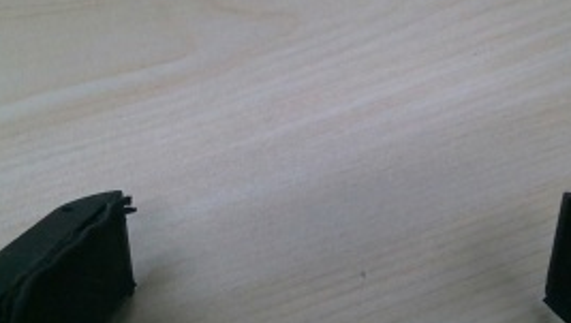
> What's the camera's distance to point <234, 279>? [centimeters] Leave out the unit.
10.5
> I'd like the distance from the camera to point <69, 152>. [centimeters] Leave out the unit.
12.1
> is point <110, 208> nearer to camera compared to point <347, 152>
yes
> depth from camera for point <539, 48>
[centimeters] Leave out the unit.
13.5
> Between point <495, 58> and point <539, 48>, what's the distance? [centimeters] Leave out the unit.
1.5
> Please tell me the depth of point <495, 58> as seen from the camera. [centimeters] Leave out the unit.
13.3
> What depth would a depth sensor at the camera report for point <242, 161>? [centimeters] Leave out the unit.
11.9
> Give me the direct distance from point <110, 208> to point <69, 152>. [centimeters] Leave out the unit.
4.5
